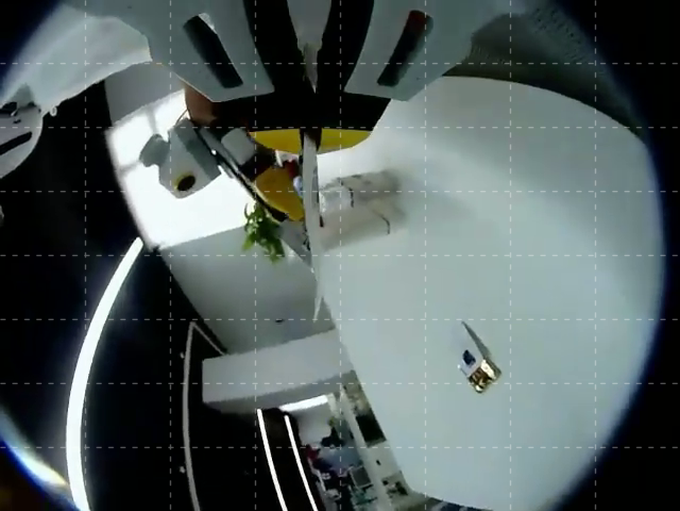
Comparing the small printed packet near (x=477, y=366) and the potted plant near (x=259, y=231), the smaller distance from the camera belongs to the small printed packet.
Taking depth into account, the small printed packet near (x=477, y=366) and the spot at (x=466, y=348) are 0.1 ft apart.
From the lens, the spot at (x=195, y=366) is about 8.6 ft away.
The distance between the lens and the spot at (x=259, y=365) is 8.5 ft.
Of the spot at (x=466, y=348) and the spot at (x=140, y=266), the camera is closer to the spot at (x=466, y=348).
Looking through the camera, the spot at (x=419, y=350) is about 1.2 ft away.
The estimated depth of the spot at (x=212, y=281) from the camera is 9.1 ft.
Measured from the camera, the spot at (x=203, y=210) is 7.6 ft away.
